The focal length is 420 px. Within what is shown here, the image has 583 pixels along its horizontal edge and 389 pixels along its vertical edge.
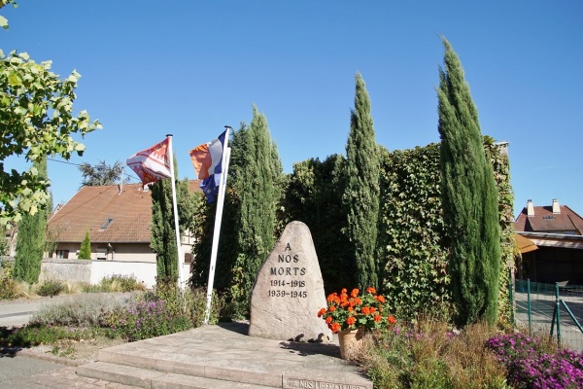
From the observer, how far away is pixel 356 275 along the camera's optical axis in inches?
364

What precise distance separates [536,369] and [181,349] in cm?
529

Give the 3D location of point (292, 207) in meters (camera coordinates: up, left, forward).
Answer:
(-0.36, -0.04, 11.51)

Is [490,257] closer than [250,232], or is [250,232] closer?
[490,257]

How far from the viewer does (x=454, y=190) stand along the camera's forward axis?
7461 millimetres

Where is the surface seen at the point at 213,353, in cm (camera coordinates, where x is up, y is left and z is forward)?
(-260, 128, 694)

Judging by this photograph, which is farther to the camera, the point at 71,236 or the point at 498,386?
the point at 71,236

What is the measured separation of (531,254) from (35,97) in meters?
29.7

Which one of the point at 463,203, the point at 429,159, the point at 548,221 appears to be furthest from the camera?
the point at 548,221

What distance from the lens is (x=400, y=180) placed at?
362 inches

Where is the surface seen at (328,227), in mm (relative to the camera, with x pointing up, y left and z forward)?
(-832, -956, 10859)

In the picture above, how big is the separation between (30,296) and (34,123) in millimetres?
14581

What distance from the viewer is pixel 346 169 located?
9.46 meters

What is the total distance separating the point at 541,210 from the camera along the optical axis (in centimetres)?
4100

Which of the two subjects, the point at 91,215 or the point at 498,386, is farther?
the point at 91,215

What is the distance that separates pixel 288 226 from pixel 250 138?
3107mm

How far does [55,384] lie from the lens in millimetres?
6293

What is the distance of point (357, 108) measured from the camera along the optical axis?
9492 mm

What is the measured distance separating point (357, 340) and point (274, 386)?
1.42 m

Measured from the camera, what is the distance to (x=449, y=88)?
8.02m

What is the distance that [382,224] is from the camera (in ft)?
29.8

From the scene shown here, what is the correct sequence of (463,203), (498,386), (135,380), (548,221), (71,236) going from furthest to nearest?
(548,221) > (71,236) > (463,203) > (135,380) > (498,386)

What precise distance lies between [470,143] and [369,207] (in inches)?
96.3
